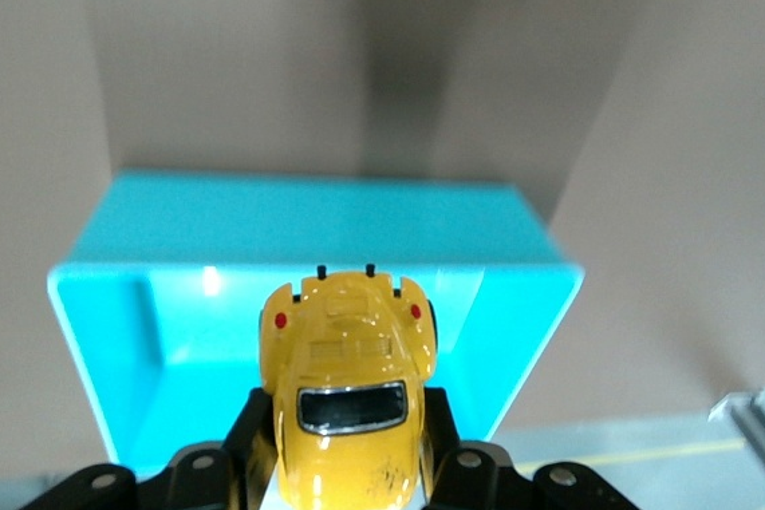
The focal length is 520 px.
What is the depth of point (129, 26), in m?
0.295
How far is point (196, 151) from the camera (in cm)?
35.4
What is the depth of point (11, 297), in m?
0.415
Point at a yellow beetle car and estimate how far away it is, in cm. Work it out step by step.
Position in the image: (347, 346)
Endpoints: (272, 397), (422, 389)
Size in the image = sqrt((422 - 272)^2 + (397 - 389)^2) = 150 px
Real size ≈ 3.6 cm
Depth = focal length * real size / size in the image = 520 * 3.6 / 150 = 12.5 cm
